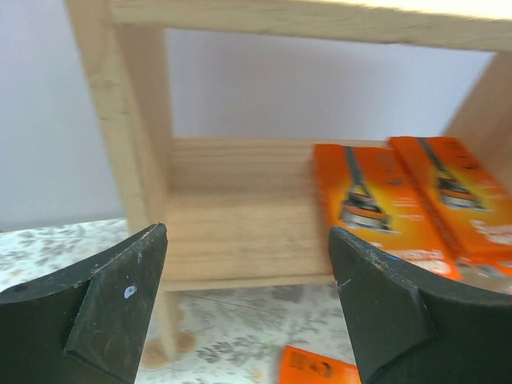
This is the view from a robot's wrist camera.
the top tier at (472, 24) forward distance from tips along the gripper's axis: 0.061 m
measured depth of the orange pack at (369, 195): 0.322 m
the orange pack at (369, 195) side-to-side offset from the jaws: Right 0.123 m
lateral correction for the top tier at (472, 24): Right
